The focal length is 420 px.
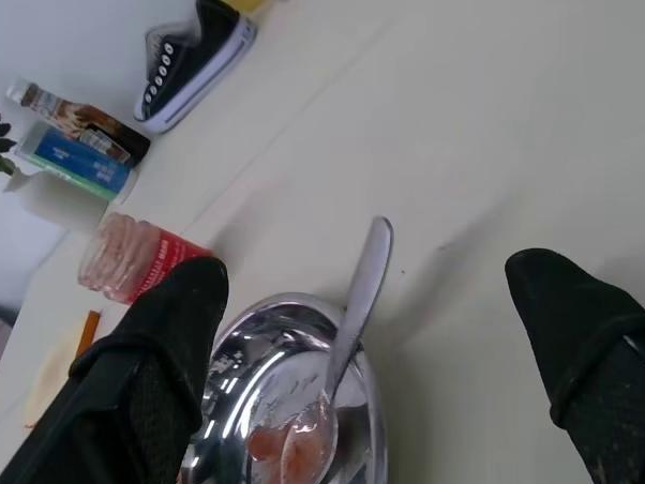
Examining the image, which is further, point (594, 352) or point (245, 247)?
point (245, 247)

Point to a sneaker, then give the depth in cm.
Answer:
(196, 58), 53.3 cm

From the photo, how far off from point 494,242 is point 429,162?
6.3 centimetres

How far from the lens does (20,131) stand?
0.68 metres

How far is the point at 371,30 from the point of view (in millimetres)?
315

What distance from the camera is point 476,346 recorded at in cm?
14.6

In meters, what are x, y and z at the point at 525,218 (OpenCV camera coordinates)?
(0.076, -0.009, 0.157)

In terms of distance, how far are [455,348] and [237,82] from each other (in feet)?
1.43

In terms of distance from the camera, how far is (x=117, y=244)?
27.4cm

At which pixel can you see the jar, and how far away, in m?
(132, 259), 0.274 m

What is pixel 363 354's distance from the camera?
0.493 ft

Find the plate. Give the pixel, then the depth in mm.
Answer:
(228, 412), 228 mm

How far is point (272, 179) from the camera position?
324 millimetres

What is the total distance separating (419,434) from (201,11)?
51.3 cm

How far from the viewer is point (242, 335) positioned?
22.7 centimetres

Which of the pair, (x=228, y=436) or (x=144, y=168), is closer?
(x=228, y=436)

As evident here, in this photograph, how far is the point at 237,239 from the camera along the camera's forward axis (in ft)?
1.07

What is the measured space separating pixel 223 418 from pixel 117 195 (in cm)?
51.2

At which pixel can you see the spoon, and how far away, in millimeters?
(346, 348), 158 millimeters

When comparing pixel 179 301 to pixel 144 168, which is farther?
pixel 144 168

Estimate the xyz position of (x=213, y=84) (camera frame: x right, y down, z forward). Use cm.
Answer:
(-14.3, -20.8, 55.0)
